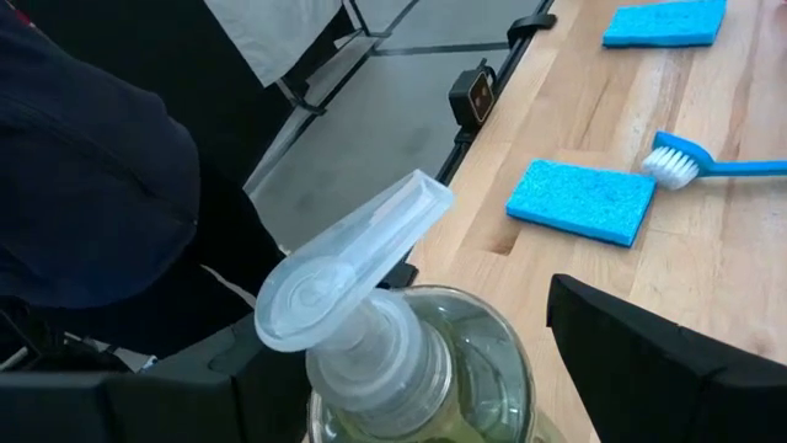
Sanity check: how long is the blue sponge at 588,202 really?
10.1 cm

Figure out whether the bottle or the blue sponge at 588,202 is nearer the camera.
the bottle

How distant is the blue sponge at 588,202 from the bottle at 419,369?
28.7 cm

